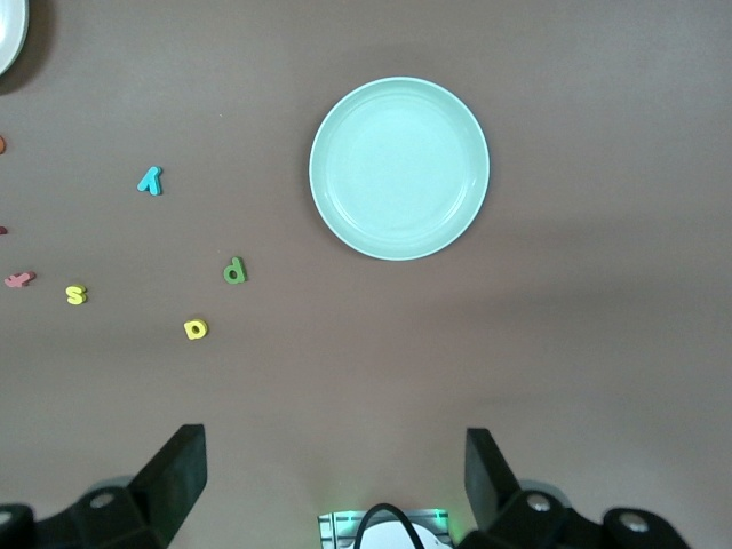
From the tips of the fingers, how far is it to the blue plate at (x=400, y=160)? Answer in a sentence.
Measured at the fingertips, my distance to the blue plate is 15.5 in.
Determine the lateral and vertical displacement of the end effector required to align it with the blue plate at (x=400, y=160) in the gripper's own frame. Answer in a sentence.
The sideways and vertical offset from the gripper's axis to the blue plate at (x=400, y=160) is 2.0 in right and 5.9 in up.
